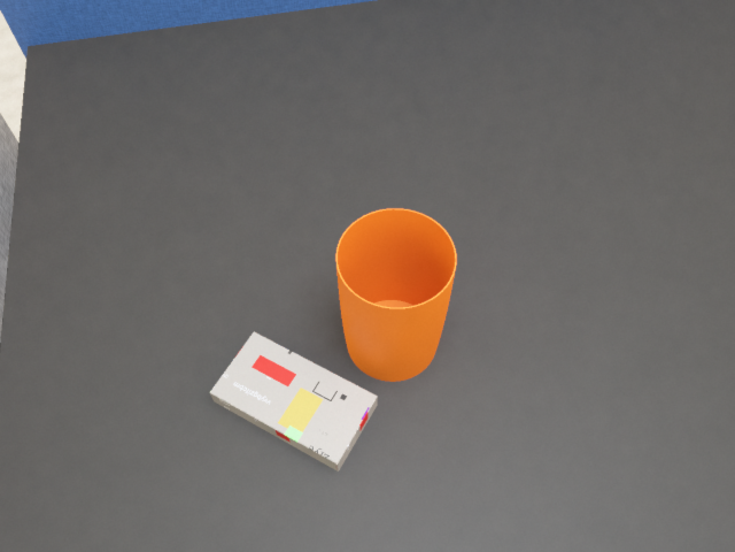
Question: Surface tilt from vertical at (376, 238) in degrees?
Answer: 0

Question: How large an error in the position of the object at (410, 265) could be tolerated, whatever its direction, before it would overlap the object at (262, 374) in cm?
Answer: 2.3

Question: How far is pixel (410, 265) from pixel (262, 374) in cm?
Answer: 18.6

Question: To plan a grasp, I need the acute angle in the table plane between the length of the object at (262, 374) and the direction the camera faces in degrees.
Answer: 60

